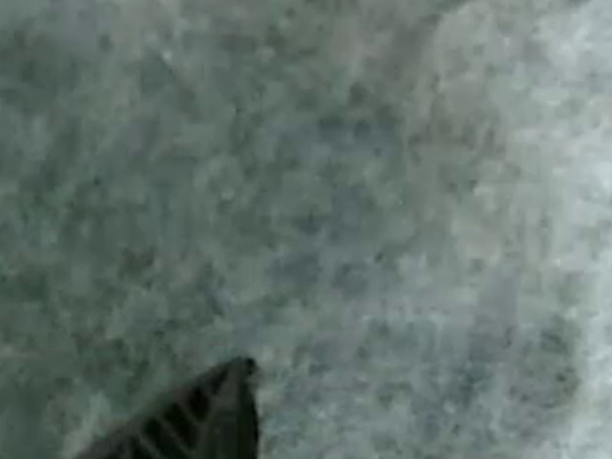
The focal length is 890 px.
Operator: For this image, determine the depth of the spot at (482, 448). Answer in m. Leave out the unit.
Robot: 0.135
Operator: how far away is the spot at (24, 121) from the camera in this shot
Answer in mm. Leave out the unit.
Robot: 148
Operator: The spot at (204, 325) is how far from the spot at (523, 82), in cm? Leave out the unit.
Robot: 6.4
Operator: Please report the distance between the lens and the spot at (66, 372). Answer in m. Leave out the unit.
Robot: 0.142
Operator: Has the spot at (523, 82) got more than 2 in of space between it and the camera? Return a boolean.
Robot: true
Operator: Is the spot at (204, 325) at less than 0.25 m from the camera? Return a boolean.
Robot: true
